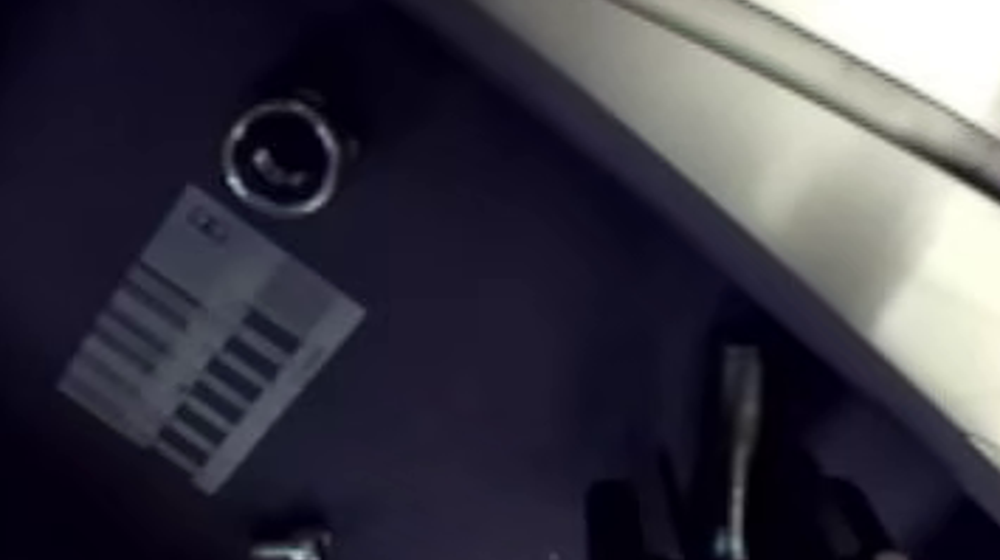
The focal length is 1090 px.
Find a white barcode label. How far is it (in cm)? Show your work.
Pixel: (223, 325)
Endpoints: (121, 283), (288, 404)
Span in the image = √((288 − 121)² + (404 − 283)²) = 206 px
Actual span ≈ 3.6 cm
Distance from the camera = focal length × actual span ÷ span in the image = 1090 × 3.6 ÷ 206 = 19.0 cm
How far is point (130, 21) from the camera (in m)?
0.151
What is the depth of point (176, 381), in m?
0.182
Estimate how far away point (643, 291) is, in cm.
17.3
